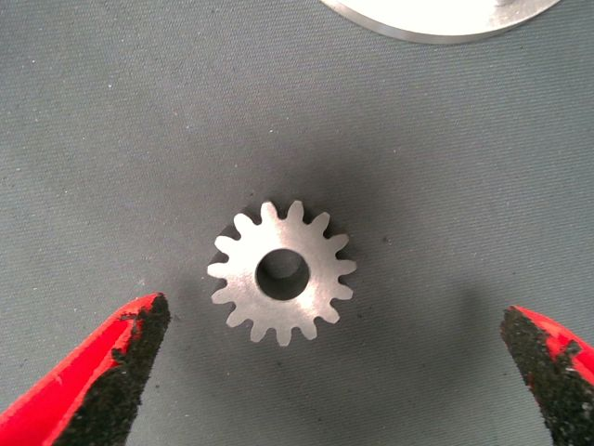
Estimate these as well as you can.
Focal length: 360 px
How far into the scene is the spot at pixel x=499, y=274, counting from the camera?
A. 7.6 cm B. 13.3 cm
B
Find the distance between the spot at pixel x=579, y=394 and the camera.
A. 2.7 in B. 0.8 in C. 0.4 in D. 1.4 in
A
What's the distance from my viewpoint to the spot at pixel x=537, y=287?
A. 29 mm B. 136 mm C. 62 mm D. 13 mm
B
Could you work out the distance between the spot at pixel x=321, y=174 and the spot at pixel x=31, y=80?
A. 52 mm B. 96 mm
B
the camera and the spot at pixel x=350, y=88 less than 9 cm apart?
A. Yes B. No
B
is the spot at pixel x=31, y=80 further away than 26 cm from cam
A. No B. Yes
A
